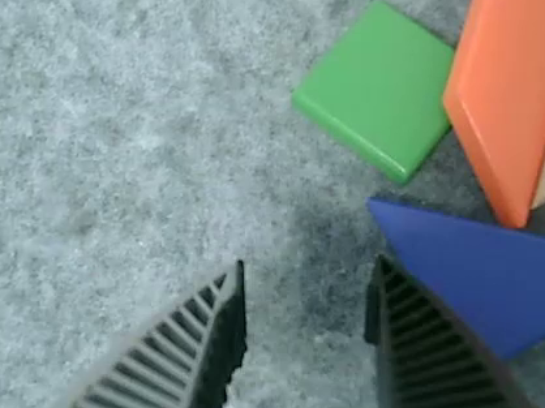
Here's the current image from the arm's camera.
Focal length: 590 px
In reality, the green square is 3.3cm wide.
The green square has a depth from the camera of 13.2cm.
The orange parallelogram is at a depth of 12.2cm.
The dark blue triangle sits 12.1cm from the camera.
